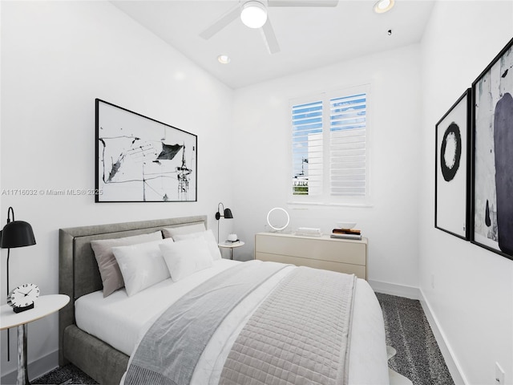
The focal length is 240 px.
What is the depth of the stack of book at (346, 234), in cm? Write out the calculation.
Endpoints: (331, 232), (361, 235)
Actual size: about 37.7 cm
Apparent size = sqrt((361 - 331)^2 + (235 - 232)^2) = 30 px
Distance = focal length * actual size / apparent size = 240 * 37.7 / 30 = 301.6 cm
